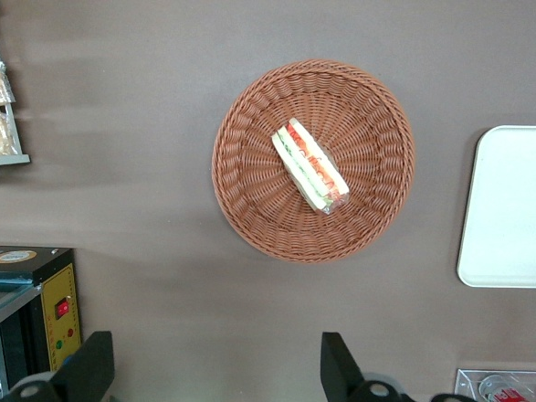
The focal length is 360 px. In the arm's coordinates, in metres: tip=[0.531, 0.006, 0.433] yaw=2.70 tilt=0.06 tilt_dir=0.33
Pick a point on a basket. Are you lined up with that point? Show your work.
Basket: at (253, 214)
Where the gripper would land: (248, 203)
Error right in the picture ≈ 0.009 m
Error up in the picture ≈ -0.018 m
Picture right, in the arm's axes = (cos(yaw), sin(yaw)) = (cos(2.70), sin(2.70)) = (-0.904, 0.427)
Picture up, in the arm's axes = (-sin(yaw), cos(yaw)) = (-0.427, -0.904)
Move = error right · picture right + error up · picture up = 0.009 · (-0.904, 0.427) + (-0.018) · (-0.427, -0.904) = (0.000, 0.020) m
New position = tip + move = (0.531, 0.006) + (0.000, 0.020) = (0.531, 0.026) m
Length of the move = √(0.000² + 0.020²) = 0.02000 m
Lined up (within 0.02 m)? 0.02000 ≥ 0.02, so no
